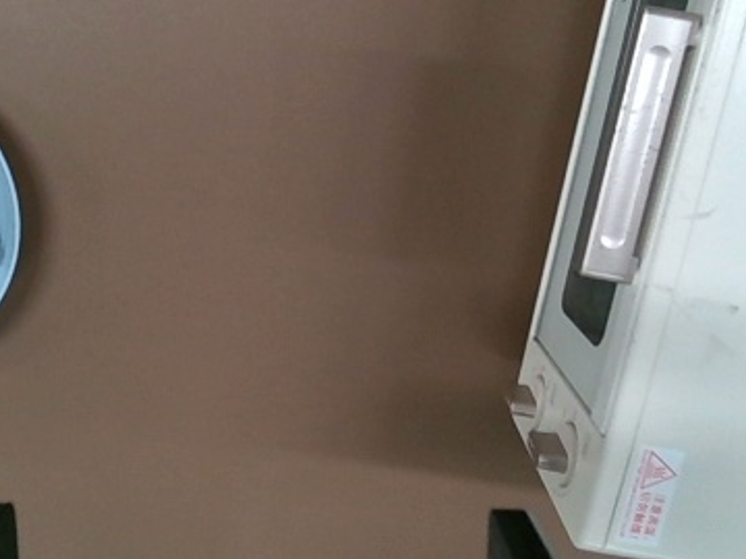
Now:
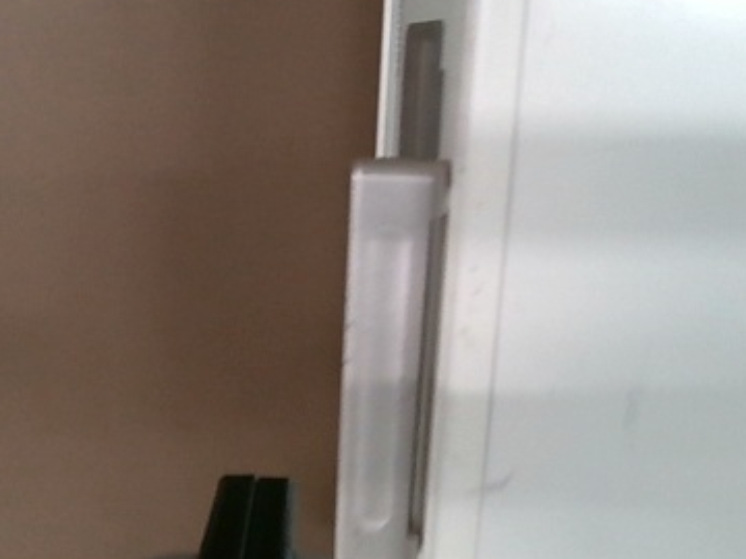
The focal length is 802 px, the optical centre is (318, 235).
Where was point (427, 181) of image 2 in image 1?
[687, 24]
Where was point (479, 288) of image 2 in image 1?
[715, 86]
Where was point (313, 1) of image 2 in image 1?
out of view
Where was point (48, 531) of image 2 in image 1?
[287, 321]
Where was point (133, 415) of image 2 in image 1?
[369, 240]
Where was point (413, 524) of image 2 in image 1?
[636, 249]
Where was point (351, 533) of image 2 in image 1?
[596, 249]
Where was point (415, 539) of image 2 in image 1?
[636, 259]
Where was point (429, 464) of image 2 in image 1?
[664, 196]
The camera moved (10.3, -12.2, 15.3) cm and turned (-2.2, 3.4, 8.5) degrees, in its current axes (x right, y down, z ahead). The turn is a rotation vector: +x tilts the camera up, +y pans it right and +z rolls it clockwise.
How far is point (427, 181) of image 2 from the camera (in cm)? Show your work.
Match in image 1: (687, 24)
Lens distortion: small
With the camera's turn undone = (687, 24) rotated by (2.2, -3.4, -8.5) degrees = (598, -52)
Disparity in y = -52 - 181 = -233 px
Pixels from centre = -52 - 235 = -287 px
Depth = (focal length * move down - pixels from centre * move ahead) / disparity = (802 * (-12.2) - (-287) * 15.3) / (-233) = (-9784.4 - (-4391.1)) / (-233) = -5393.3 / (-233) = 23.1 cm
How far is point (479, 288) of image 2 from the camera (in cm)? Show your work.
Match in image 1: (715, 86)
Lens distortion: small
With the camera's turn undone = (715, 86) rotated by (2.2, -3.4, -8.5) degrees = (633, 6)
Disparity in y = 6 - 288 = -282 px
Pixels from centre = 6 - 235 = -229 px
Depth = (focal length * move down - pixels from centre * move ahead) / disparity = (802 * (-12.2) - (-229) * 15.3) / (-282) = (-9784.4 - (-3503.7)) / (-282) = -6280.7 / (-282) = 22.3 cm
